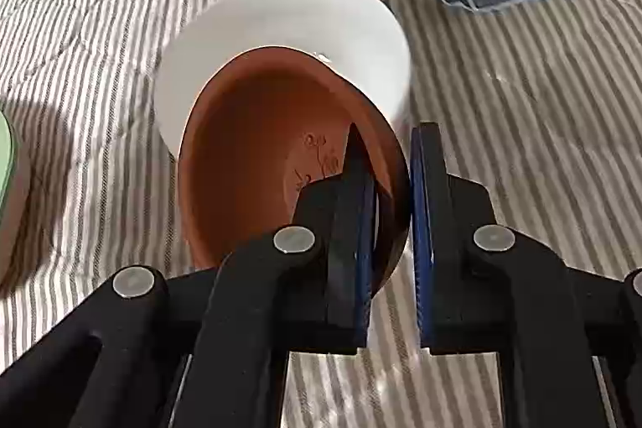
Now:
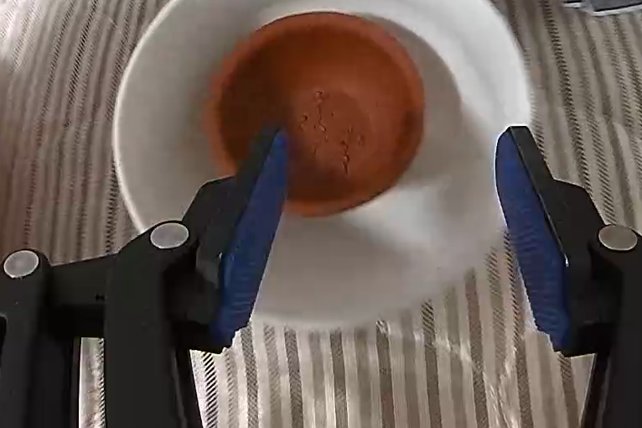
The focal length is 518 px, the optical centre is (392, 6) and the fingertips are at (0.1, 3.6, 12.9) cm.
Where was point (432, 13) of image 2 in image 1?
[358, 28]
